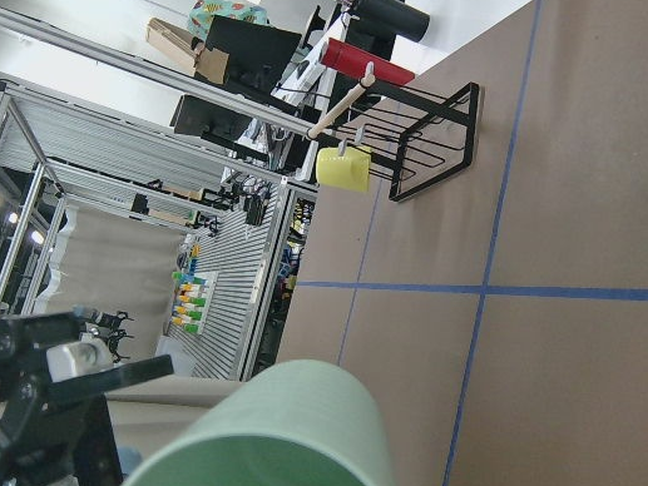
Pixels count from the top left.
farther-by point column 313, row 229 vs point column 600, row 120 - 85.6 centimeters
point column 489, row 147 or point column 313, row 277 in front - point column 489, row 147
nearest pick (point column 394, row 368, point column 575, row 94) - point column 575, row 94
